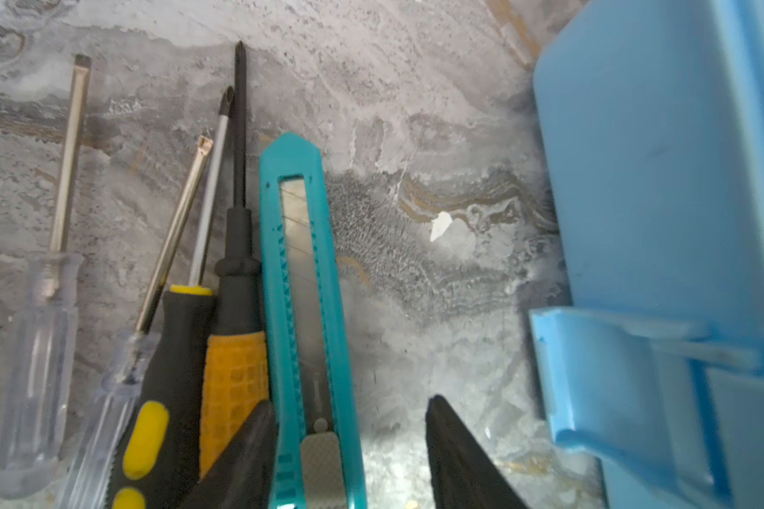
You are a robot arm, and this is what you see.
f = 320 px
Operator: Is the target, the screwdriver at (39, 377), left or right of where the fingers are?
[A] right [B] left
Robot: [B]
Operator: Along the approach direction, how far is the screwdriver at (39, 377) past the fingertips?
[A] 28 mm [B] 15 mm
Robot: [B]
